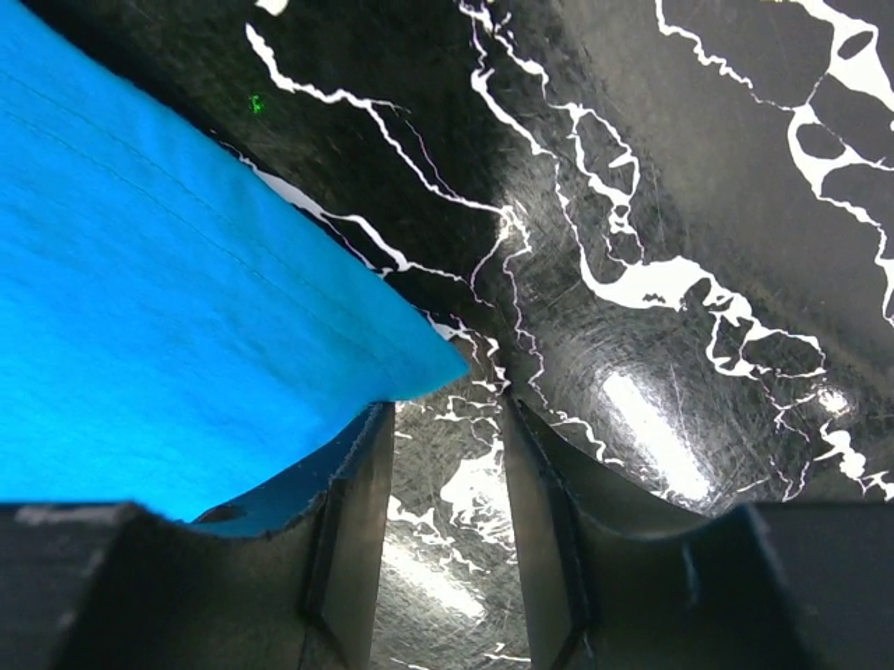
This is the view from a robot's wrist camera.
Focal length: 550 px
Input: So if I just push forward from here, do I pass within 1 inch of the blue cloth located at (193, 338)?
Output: no
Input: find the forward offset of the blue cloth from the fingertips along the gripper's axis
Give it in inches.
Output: 0.2
